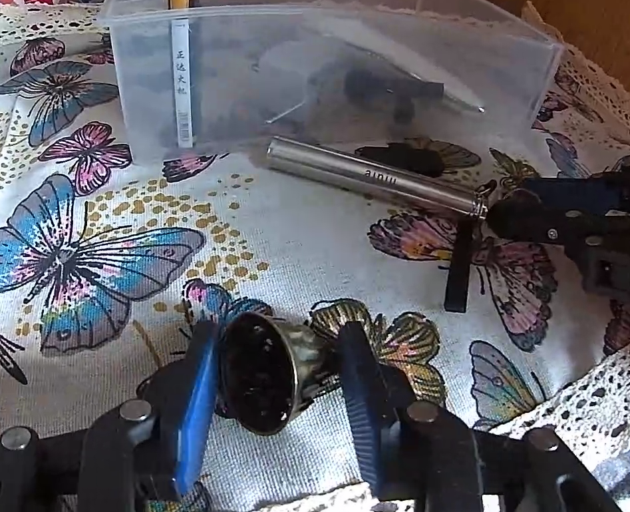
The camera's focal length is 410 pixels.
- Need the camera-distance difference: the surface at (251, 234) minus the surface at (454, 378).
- around 3.0cm
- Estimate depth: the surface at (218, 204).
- around 16.5cm
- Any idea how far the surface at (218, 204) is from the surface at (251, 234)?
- around 2.2cm
